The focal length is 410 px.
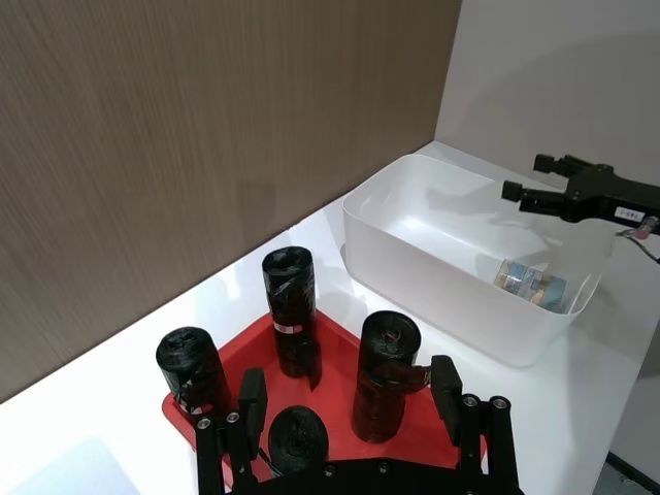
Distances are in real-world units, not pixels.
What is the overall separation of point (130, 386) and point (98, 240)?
0.559 feet

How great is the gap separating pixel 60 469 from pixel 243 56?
18.46 inches

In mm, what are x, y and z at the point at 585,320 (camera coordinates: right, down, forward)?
(339, 105, 539)

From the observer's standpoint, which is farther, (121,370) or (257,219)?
(257,219)

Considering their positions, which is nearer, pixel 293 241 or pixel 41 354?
pixel 41 354

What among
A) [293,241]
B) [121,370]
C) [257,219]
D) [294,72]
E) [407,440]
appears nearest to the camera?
[407,440]

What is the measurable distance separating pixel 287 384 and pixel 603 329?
0.415 m

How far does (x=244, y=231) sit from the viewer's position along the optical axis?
23.62 inches

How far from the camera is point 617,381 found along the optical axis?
0.471 metres

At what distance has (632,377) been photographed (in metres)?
0.475

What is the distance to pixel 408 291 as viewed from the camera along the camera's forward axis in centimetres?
51.6

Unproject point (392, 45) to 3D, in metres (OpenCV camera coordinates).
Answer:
(0.096, -0.311, 0.642)

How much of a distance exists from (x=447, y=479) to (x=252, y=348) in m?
0.323

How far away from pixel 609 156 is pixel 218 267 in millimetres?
677

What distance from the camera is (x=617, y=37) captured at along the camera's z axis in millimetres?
609

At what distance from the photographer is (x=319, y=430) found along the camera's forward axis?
0.260m

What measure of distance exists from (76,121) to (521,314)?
0.467 metres

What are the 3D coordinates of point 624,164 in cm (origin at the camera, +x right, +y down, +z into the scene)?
(49.7, -13.1, 68.3)

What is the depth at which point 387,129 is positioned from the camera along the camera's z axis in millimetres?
748

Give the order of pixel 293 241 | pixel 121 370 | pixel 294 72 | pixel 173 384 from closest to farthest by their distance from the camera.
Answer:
pixel 173 384 < pixel 121 370 < pixel 294 72 < pixel 293 241

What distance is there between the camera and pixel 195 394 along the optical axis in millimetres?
320

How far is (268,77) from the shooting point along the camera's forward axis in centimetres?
49.8

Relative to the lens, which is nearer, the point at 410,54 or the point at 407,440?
the point at 407,440
